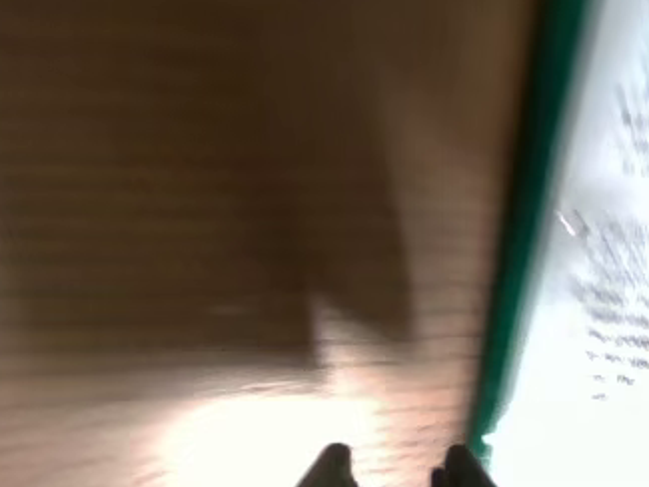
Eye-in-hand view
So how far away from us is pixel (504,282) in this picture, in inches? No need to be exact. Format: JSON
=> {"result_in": 4}
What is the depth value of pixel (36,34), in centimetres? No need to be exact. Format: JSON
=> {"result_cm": 8}
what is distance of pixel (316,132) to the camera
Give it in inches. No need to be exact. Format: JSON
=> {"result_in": 4}
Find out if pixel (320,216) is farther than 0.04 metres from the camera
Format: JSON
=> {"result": true}
